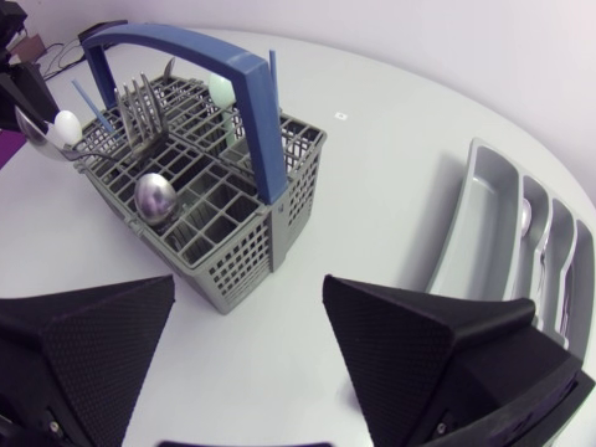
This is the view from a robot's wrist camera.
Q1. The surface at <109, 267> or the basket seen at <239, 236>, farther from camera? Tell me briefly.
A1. The surface at <109, 267>, I'd say.

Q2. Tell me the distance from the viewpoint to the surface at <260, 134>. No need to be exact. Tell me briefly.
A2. Its depth is about 0.13 m.

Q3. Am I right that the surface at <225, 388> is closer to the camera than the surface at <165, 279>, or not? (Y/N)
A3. N.

